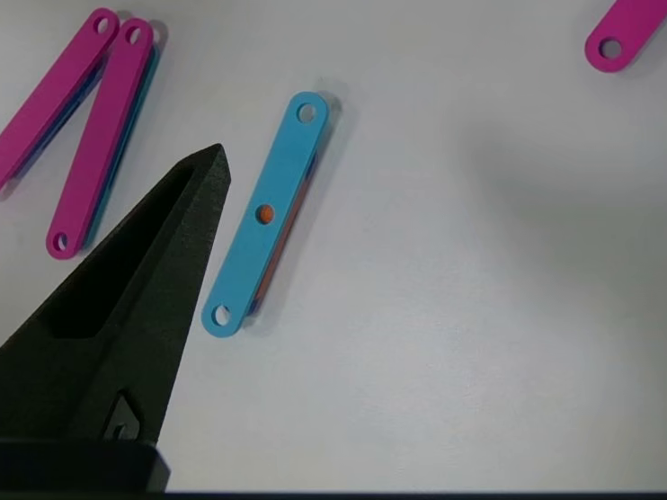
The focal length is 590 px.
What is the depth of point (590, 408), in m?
0.232
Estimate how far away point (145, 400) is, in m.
0.086
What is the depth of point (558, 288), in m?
0.241
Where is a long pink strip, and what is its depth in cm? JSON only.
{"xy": [130, 51], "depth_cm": 29.6}
